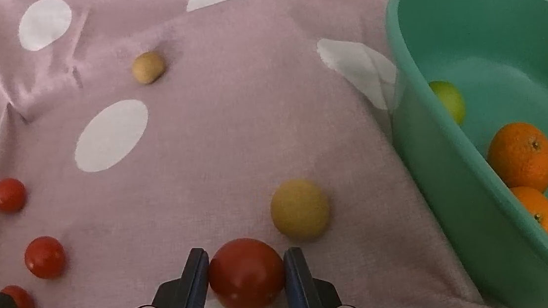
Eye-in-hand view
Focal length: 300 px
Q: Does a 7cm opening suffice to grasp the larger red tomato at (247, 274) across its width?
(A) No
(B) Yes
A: B
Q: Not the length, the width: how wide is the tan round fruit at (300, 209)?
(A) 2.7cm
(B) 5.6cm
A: A
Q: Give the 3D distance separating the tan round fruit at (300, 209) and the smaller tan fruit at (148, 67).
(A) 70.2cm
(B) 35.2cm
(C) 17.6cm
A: C
